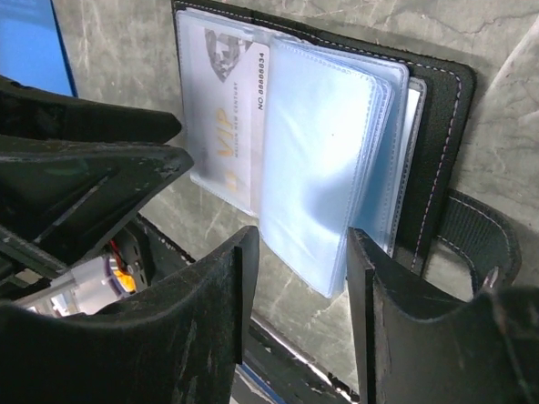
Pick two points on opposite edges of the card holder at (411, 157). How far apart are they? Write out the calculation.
Real size ≈ 9.7 cm
Opposite edges: (270, 246), (326, 32)
Size in the image = √((326 - 270)² + (246 - 32)²) = 221 px
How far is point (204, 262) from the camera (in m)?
0.107
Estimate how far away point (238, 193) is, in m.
0.208
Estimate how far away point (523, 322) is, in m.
0.032
